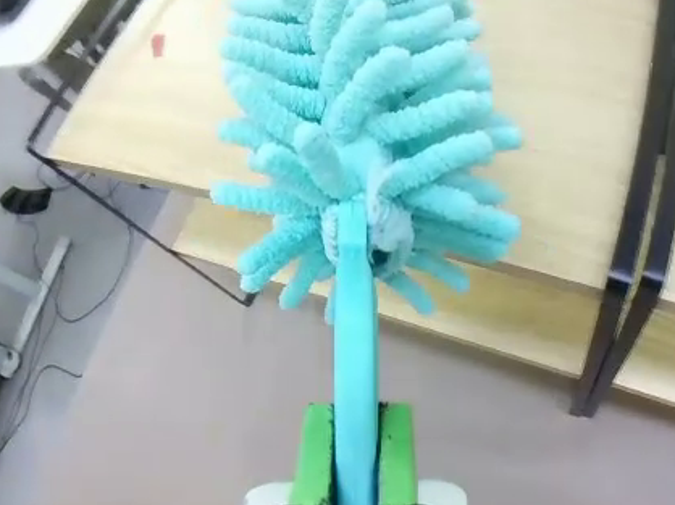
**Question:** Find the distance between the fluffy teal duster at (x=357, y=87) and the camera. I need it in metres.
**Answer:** 0.144 m.

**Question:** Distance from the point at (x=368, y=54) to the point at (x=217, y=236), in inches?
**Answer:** 16.4 in.

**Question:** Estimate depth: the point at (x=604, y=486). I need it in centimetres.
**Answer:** 48.2 cm.

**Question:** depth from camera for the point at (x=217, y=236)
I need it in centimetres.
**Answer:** 54.5 cm.

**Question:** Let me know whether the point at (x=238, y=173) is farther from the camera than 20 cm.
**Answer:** Yes.

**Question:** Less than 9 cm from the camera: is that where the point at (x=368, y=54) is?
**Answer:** No.

